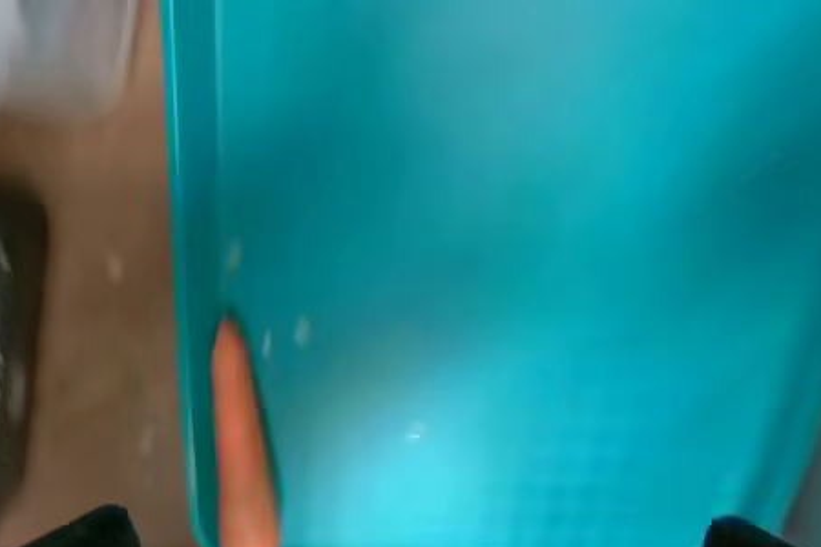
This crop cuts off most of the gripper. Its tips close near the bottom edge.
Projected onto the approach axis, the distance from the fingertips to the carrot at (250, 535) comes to 14 cm.
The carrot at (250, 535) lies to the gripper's left.
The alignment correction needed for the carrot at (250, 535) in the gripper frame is 8 cm to the left and 14 cm down.
